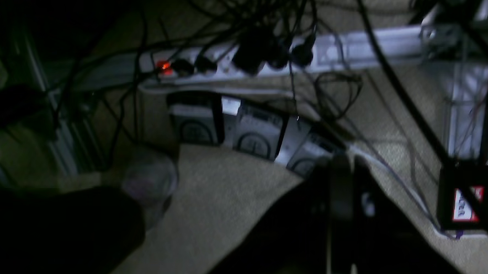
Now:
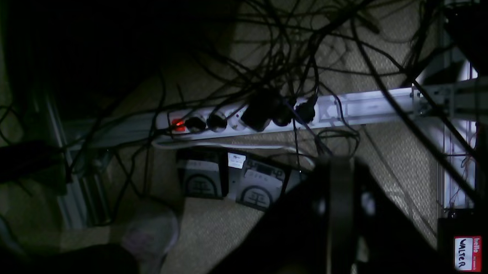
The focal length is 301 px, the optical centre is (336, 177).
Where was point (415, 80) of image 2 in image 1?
[426, 17]
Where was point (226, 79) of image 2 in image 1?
[214, 14]
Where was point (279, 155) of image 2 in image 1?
[276, 101]
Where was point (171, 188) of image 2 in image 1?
[165, 133]
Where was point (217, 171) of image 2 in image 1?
[211, 118]
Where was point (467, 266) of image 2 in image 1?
[466, 215]
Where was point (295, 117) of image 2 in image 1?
[291, 59]
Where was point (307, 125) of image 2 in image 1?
[305, 69]
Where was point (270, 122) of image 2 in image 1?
[264, 65]
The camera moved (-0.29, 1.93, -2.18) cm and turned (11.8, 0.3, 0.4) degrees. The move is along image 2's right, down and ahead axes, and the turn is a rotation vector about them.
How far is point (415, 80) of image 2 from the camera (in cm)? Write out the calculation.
In image 1: (426, 17)
Lens distortion: small
Corrected for the turn = (426, 17) rotated by (-11.8, -0.3, -0.4) degrees = (416, 89)
Shift in y = 89 - 80 = 9 px, too small to triangulate
Depth: about 53.7 cm
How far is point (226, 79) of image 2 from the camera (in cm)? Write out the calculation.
In image 1: (214, 14)
Lens distortion: small
Corrected for the turn = (214, 14) rotated by (-11.8, -0.3, -0.4) degrees = (221, 88)
Shift in y = 88 - 79 = 9 px, too small to triangulate
Depth: about 58.4 cm
